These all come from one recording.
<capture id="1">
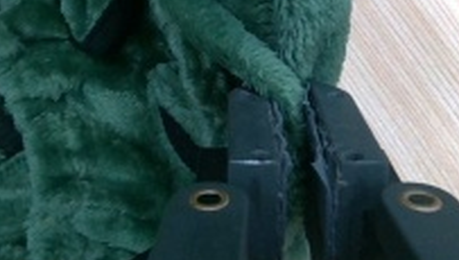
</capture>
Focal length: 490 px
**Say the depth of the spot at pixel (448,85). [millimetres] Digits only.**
215

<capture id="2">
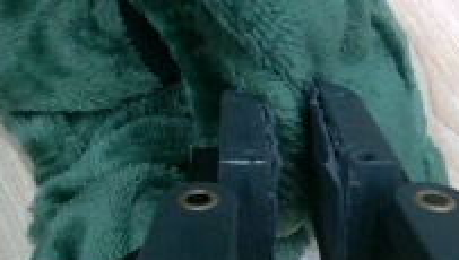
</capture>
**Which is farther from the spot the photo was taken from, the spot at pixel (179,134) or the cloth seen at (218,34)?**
spot at pixel (179,134)

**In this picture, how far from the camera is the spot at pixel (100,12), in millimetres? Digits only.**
164

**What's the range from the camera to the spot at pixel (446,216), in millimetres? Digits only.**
66

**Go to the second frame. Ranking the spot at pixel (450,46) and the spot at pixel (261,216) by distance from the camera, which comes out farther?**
spot at pixel (450,46)

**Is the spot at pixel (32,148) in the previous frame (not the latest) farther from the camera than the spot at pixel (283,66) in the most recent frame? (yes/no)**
Yes

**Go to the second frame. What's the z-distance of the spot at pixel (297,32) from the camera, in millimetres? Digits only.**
89

